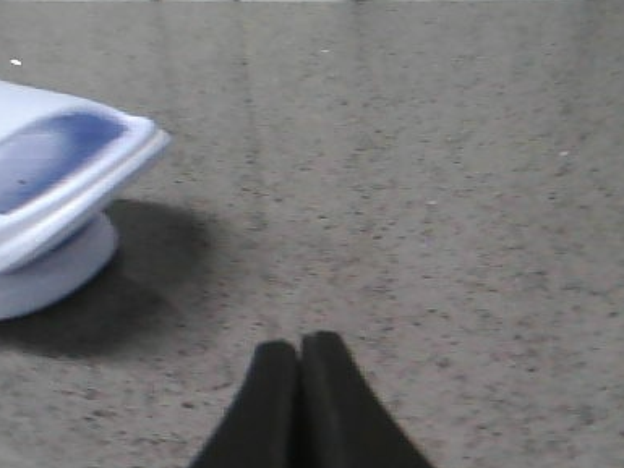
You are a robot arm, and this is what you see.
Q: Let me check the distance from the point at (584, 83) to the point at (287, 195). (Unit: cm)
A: 19 cm
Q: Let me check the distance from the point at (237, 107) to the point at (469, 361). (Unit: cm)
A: 24 cm
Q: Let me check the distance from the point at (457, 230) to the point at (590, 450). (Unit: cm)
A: 12 cm
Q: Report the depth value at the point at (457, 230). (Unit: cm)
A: 36 cm
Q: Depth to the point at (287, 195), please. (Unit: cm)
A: 39 cm
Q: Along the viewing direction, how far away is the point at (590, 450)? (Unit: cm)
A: 26 cm
